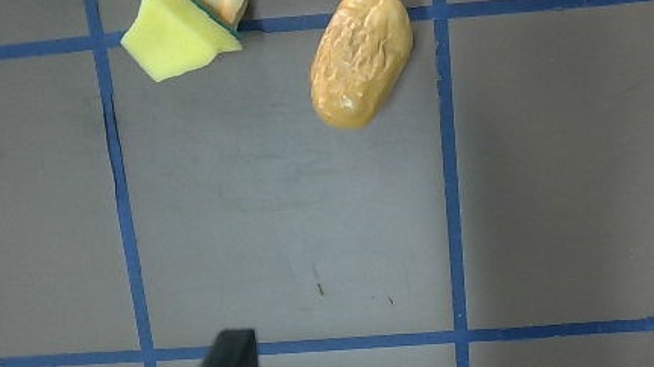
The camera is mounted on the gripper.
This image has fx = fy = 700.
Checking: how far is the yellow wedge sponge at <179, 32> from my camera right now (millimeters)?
437 millimeters.
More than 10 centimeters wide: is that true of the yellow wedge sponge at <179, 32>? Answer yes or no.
No.
